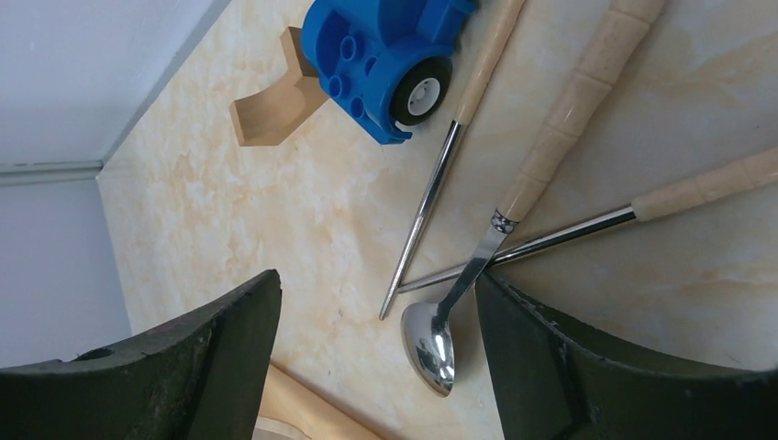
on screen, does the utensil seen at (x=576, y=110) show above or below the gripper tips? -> above
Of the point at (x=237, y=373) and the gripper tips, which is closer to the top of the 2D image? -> the gripper tips
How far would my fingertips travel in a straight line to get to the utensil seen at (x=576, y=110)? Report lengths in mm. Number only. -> 86
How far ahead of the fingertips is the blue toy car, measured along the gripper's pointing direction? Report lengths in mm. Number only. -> 56
